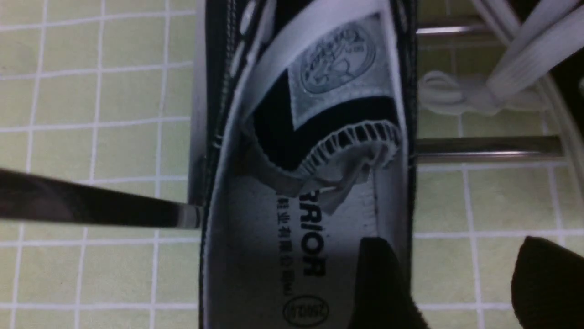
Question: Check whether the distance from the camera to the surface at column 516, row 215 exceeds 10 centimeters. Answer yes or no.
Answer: Yes

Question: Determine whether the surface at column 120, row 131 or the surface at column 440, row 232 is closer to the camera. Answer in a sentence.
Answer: In the depth comparison of the surface at column 120, row 131 and the surface at column 440, row 232, the closer one is the surface at column 440, row 232.

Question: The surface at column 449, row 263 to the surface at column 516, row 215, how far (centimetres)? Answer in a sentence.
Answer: The vector from the surface at column 449, row 263 to the surface at column 516, row 215 has a length of 4.8 centimeters.

